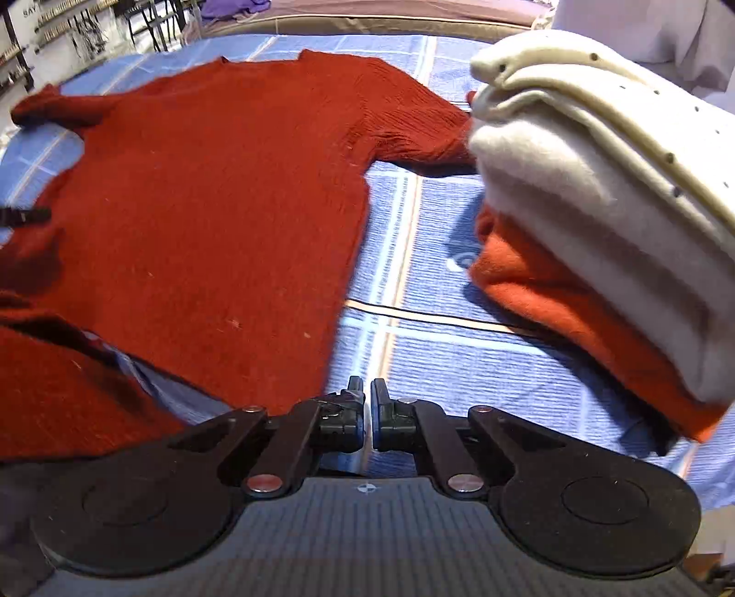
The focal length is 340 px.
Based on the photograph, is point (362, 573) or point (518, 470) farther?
point (518, 470)

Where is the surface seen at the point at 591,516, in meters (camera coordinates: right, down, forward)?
(0.037, 0.037, 0.040)

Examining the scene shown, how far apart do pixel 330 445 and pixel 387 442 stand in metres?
0.016

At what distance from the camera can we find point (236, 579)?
0.106ft

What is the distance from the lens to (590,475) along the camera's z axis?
0.051 m

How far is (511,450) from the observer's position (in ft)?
0.213

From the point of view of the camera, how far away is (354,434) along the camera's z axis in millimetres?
91

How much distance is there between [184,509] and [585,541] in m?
0.066

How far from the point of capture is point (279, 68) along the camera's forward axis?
0.369 metres

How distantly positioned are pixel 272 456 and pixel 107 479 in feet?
0.120

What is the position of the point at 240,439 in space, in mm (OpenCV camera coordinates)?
(-30, 33, 71)

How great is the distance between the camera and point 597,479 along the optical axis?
4.9cm

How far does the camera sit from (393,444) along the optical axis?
3.57 inches

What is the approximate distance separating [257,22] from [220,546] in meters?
1.227

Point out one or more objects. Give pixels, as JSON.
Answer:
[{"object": "red sweater", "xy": [206, 193]}, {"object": "blue plaid bedspread", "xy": [413, 331]}]

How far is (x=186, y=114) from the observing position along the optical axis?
34.6 centimetres
